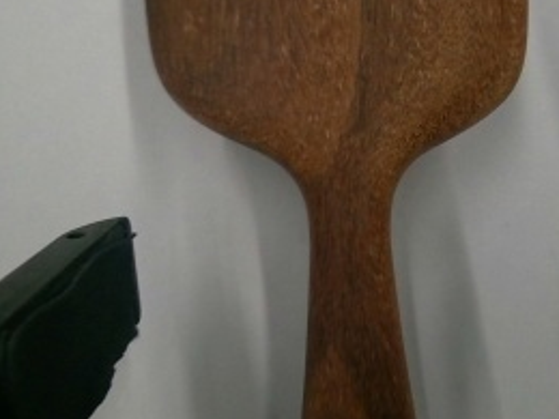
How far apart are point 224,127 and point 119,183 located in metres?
0.046

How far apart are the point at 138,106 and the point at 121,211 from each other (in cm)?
2.9

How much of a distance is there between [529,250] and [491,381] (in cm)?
3.6

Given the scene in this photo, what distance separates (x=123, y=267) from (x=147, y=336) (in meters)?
0.044

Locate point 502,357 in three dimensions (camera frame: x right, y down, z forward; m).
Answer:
(0.058, 0.039, 0.119)

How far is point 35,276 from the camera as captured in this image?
0.069 metres

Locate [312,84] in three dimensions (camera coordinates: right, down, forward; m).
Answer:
(0.007, -0.025, 0.092)

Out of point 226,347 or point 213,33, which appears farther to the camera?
point 226,347

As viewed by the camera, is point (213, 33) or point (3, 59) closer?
point (213, 33)

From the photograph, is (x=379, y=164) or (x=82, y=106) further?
(x=82, y=106)

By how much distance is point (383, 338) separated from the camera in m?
0.096

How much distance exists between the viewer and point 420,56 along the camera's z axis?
90 millimetres

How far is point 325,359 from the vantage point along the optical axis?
0.097 m

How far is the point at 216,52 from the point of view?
95 millimetres

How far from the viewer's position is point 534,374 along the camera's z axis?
11.8 cm

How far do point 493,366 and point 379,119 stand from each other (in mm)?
74

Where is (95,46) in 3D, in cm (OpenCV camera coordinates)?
(-5.1, -4.6, 13.4)

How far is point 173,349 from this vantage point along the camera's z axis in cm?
12.2

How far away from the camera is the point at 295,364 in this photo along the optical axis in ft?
0.396

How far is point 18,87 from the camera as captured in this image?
133 millimetres

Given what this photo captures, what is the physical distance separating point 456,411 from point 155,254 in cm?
8.8
